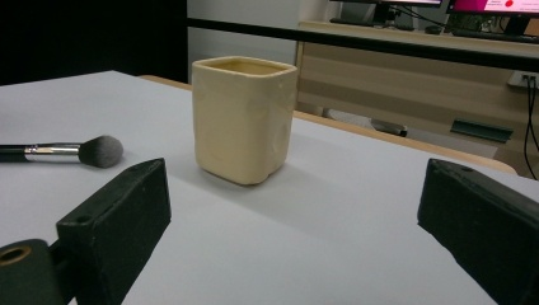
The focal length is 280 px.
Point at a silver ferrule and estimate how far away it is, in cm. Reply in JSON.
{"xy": [60, 153], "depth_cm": 27.9}
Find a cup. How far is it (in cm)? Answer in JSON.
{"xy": [244, 85], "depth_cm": 22.0}
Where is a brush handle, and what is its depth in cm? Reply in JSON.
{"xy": [14, 149], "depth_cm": 27.3}
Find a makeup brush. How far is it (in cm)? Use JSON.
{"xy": [98, 153], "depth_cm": 27.3}
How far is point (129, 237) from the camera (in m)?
0.067
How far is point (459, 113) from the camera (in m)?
1.194
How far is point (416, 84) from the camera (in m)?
1.233
